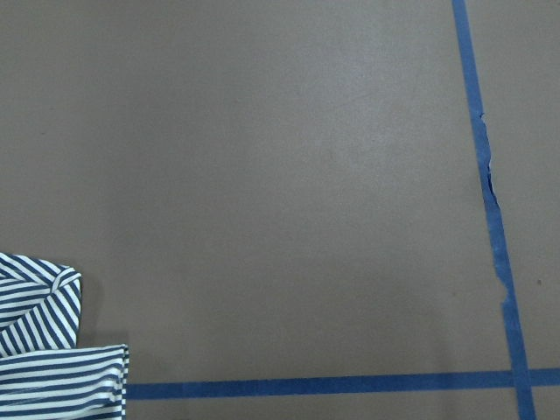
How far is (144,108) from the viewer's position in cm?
31.3

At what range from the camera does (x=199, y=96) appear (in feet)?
1.024

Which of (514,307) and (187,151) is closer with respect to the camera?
(514,307)

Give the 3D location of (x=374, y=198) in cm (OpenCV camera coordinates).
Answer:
(6.6, -0.7, 28.3)

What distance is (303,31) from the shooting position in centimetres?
32.0

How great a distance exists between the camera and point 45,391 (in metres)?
0.251

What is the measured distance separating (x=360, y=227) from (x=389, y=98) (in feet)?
0.333

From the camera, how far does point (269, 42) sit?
0.320m

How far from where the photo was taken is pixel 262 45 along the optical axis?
12.59 inches

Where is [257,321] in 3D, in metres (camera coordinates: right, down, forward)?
(-0.015, 0.075, 0.268)

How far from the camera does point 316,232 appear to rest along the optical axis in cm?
28.0

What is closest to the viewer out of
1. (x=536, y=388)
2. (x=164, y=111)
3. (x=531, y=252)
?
(x=536, y=388)

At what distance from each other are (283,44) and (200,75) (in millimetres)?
69

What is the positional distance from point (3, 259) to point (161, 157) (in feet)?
0.432

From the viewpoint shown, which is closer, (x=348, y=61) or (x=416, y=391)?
(x=416, y=391)

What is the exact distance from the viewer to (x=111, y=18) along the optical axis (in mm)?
335

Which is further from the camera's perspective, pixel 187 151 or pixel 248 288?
pixel 187 151

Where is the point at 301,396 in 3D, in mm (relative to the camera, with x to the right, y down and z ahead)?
(13, 118, 254)

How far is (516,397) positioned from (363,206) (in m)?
0.150

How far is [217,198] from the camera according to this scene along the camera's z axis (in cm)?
29.1

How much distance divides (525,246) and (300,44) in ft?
0.718

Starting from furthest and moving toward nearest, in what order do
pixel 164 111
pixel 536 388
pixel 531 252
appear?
pixel 164 111 > pixel 531 252 > pixel 536 388

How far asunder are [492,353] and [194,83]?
0.282 metres
